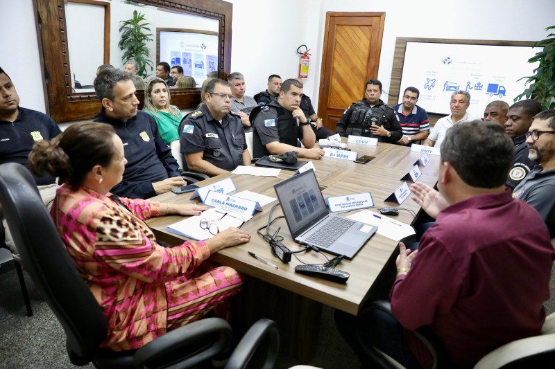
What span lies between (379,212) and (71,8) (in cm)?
278

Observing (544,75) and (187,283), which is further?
(544,75)

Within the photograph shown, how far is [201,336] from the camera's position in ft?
3.36

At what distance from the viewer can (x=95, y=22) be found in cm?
305

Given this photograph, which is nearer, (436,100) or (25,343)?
(25,343)

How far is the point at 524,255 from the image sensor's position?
0.95m

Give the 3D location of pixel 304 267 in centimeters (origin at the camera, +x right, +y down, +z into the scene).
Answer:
(9, 28, 123)

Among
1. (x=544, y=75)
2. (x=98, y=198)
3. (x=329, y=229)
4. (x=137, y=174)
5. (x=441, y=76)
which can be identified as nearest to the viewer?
(x=98, y=198)

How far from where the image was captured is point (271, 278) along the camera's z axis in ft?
4.10

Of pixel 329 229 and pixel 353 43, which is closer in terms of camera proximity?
pixel 329 229

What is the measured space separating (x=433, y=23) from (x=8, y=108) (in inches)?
211

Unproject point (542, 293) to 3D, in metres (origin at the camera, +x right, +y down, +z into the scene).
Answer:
(0.74, 0.31, 1.01)

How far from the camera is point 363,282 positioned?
1.21 m

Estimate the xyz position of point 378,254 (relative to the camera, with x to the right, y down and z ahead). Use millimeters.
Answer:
(391, 272, 1401)

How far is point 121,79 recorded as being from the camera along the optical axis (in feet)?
7.13

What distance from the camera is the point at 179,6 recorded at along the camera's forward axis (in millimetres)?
3793

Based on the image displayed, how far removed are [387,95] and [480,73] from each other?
130cm

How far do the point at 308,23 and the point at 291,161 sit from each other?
175 inches

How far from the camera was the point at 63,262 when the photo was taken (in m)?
0.88

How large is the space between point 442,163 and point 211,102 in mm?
1982

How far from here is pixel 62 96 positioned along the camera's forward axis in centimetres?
283

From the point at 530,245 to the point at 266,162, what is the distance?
183cm

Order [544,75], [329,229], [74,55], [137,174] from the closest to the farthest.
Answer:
[329,229], [137,174], [74,55], [544,75]
